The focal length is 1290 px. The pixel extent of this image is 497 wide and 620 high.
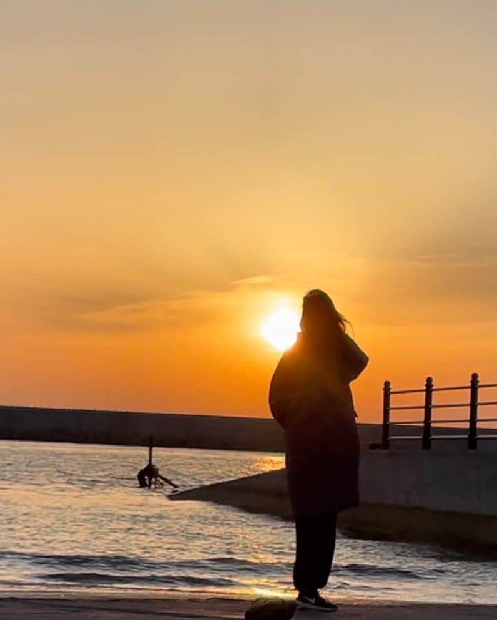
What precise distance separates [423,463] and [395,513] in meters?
1.20

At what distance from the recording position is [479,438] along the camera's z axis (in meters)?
19.5

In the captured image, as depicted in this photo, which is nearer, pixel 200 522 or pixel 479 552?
pixel 479 552

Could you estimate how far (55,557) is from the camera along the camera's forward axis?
15084mm

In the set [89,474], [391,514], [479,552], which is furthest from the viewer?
[89,474]

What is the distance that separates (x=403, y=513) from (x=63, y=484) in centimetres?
2240

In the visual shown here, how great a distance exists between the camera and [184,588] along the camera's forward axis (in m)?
12.1

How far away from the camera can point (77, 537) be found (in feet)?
61.2

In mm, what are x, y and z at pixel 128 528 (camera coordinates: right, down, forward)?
(-1983, 3630, 21324)

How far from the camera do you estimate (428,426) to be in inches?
837

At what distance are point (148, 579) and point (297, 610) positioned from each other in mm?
5160

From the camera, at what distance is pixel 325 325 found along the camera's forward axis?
27.2ft

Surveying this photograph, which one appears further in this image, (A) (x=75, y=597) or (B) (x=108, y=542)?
(B) (x=108, y=542)

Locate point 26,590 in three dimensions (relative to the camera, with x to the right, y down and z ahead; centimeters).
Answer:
(-178, 226, 1029)

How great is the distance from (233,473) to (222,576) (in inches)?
1939

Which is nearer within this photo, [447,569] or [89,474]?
[447,569]

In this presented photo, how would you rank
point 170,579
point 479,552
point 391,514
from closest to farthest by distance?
point 170,579 < point 479,552 < point 391,514

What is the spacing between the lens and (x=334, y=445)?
8.25 meters

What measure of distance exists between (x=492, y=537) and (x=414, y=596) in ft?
18.3

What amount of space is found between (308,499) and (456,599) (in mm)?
3790

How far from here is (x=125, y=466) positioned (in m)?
67.9

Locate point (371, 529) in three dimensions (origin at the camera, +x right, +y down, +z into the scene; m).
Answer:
(2.02, 3.61, 21.20)

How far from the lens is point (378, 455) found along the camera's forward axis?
22.5 meters
